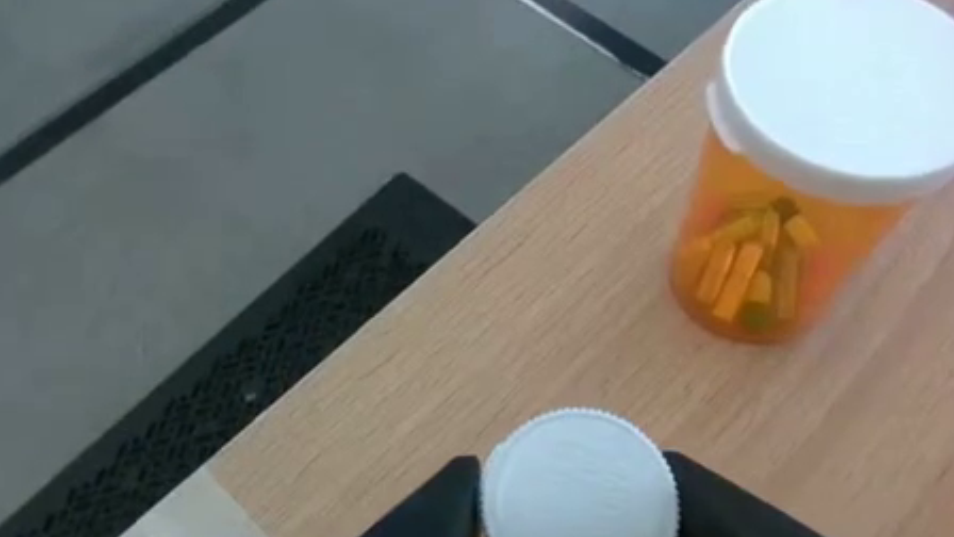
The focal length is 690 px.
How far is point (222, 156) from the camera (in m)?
1.417
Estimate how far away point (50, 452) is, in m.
1.165
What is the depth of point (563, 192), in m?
0.185
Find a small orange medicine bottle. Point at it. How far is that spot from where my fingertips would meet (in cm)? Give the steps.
Where the fingertips would meet: at (565, 487), depth: about 11.0 cm
Small orange medicine bottle: at (850, 92), depth: about 11.3 cm
Ahead = object depth - fingertip depth = 11.3 - 11.0 = 0.3 cm
Right of the fingertips: about 4.8 cm
Down from the fingertips: about -6.4 cm
Total distance = sqrt(ahead^2 + right^2 + down^2) = sqrt(0.3^2 + 4.8^2 + (-6.4)^2) = 8.0 cm
